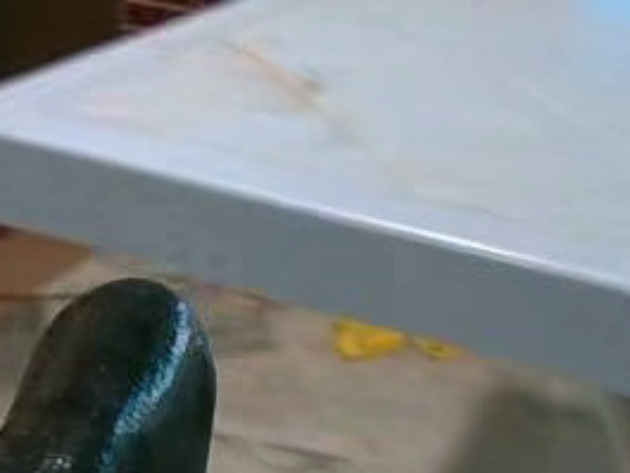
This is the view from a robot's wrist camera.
I need to know which of the surface at (96, 115) and the surface at (528, 326) is farther from the camera.
=> the surface at (96, 115)
How far is the surface at (426, 333) from me, looking through this camera?
=> about 0.34 m
Say which is nearer to the lens: the surface at (514, 243) or the surface at (17, 443).
=> the surface at (17, 443)
Which is more close to camera, the surface at (136, 314) or the surface at (257, 8)?
=> the surface at (136, 314)
